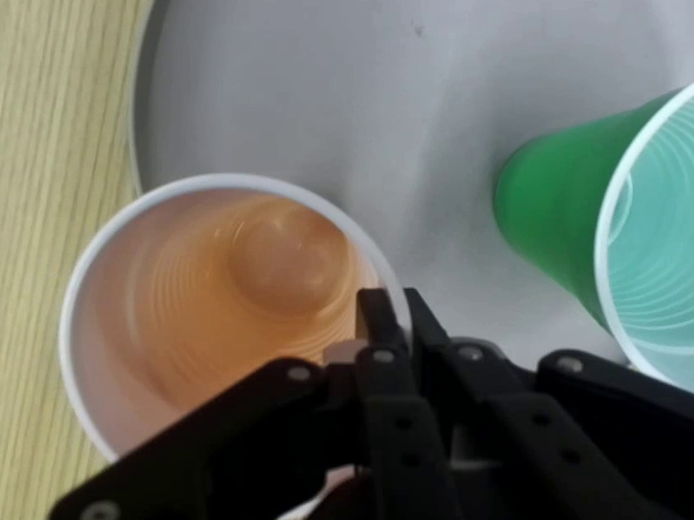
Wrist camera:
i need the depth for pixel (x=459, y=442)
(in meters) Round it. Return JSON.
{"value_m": 0.13}
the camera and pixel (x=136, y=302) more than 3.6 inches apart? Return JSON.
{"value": true}
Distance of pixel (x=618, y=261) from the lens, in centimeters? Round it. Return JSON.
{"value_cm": 28}
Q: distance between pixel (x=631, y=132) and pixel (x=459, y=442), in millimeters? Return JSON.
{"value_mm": 91}
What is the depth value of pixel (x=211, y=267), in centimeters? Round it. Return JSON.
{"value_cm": 24}
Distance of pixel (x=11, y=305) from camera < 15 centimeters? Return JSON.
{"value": false}
